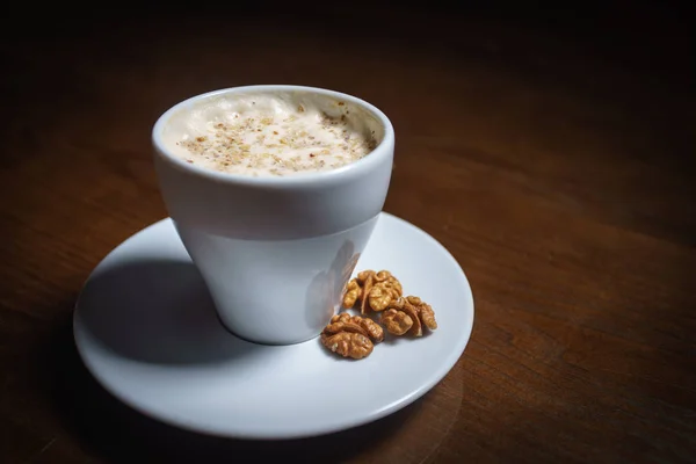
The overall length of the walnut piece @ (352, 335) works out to 23 mm.
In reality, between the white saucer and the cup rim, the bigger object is the white saucer.
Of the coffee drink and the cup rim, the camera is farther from the coffee drink.
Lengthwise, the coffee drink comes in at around 83 mm.
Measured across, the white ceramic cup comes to 86 mm.
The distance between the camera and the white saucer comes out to 374 mm.
